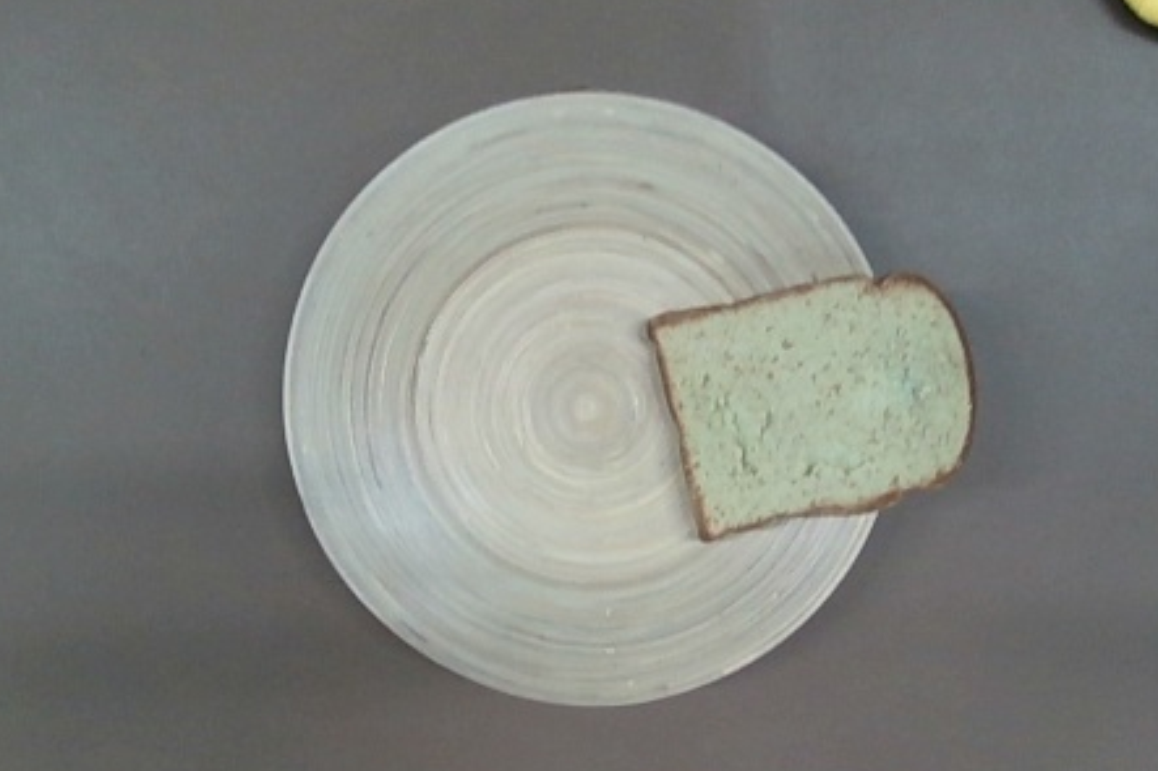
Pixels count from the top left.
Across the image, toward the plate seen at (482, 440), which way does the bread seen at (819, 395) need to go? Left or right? Left.
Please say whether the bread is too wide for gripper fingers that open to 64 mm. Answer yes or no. Yes.
